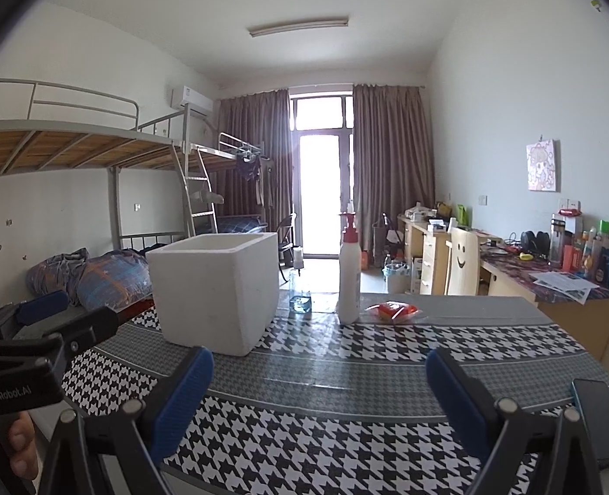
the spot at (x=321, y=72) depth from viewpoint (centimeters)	352.8
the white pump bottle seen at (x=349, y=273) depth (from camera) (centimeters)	44.9
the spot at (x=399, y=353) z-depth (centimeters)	35.8
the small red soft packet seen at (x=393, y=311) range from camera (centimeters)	45.8
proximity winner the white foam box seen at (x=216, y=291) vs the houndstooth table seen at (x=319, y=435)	houndstooth table
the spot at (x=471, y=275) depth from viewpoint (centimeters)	101.6
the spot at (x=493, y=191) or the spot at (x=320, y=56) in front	spot at (x=493, y=191)
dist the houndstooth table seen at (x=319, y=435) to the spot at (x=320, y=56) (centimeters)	419.1
